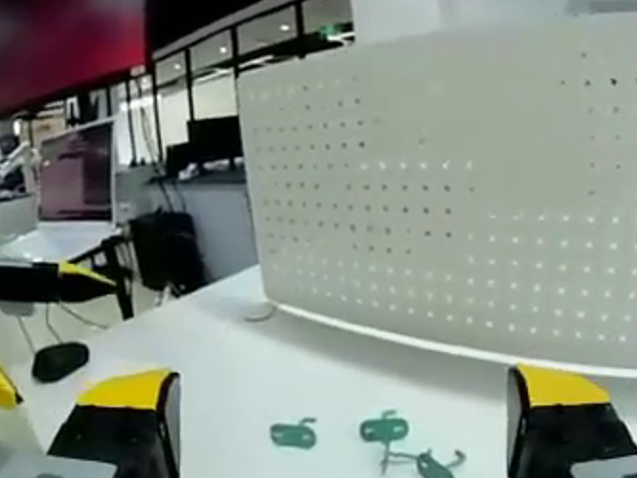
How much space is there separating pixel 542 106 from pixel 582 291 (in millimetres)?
191

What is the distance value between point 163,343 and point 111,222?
34.6 centimetres

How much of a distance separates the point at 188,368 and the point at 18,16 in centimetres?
86.9

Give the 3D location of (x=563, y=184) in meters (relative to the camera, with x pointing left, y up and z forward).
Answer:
(-0.231, 0.046, 0.330)

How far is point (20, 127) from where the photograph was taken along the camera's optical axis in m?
4.495

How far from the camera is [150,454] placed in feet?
0.236

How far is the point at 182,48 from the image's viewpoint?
500.4cm

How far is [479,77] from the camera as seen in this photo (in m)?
0.350

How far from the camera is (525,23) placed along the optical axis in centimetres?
30.2

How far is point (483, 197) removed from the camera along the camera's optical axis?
1.273ft

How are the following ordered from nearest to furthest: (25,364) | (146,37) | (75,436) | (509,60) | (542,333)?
(75,436), (509,60), (542,333), (25,364), (146,37)

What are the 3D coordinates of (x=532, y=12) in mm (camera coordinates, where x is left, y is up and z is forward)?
(-1431, 1482, 2108)

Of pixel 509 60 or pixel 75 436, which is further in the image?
pixel 509 60

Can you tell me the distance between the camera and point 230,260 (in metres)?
2.596

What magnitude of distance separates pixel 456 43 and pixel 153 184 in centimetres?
298.1

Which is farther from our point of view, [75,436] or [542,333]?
[542,333]

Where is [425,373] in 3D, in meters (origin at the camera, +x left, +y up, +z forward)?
(-0.120, -0.158, 0.437)

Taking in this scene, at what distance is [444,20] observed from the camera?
2.335 meters

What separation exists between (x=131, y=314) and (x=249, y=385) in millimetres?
646

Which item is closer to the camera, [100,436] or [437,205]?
[100,436]

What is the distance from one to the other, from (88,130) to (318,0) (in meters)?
3.528

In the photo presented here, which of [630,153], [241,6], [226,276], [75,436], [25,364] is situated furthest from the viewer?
[241,6]

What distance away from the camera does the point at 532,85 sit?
0.320 m
